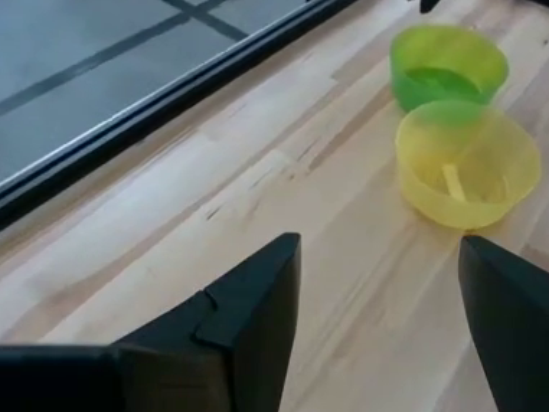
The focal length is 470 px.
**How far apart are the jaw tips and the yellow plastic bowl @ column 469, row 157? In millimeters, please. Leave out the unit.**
334

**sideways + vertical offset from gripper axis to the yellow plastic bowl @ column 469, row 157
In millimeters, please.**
right 101, down 73

